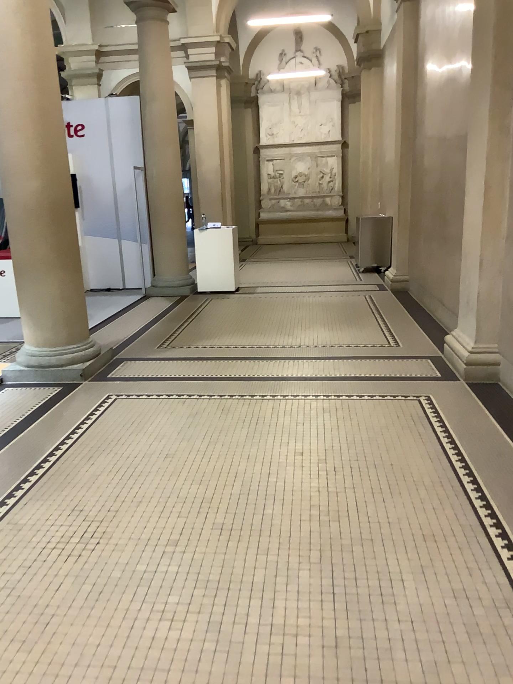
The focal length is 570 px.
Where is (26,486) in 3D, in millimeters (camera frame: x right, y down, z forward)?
(-1209, 803, 3010)

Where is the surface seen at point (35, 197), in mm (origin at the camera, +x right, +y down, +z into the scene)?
(-1768, -1096, 4562)

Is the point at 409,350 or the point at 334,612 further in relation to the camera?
the point at 409,350

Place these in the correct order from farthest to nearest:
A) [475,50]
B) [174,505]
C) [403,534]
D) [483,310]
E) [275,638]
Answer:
[483,310] > [475,50] > [174,505] > [403,534] > [275,638]

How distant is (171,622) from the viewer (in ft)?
6.63

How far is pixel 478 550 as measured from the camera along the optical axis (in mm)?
2348

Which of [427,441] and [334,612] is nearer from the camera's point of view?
[334,612]

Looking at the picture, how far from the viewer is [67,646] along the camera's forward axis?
6.31 ft

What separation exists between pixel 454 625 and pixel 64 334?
152 inches

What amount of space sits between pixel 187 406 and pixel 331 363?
1313 mm

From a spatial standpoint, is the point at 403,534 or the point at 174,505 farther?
the point at 174,505

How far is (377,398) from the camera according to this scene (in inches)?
161

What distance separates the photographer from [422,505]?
8.85 feet

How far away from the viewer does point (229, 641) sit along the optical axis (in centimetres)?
193

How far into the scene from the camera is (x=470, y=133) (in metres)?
4.25

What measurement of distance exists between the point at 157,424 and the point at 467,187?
2.91 meters

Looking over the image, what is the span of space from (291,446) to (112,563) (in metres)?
1.35

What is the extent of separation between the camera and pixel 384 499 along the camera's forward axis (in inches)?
109

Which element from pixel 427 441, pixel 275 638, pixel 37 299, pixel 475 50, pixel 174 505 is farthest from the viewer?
pixel 37 299

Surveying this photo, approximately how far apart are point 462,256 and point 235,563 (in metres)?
3.19

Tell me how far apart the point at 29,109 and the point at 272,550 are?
3.81 metres

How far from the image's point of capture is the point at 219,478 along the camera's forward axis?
305 cm

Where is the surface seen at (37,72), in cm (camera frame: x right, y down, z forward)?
(-168, -202, 439)
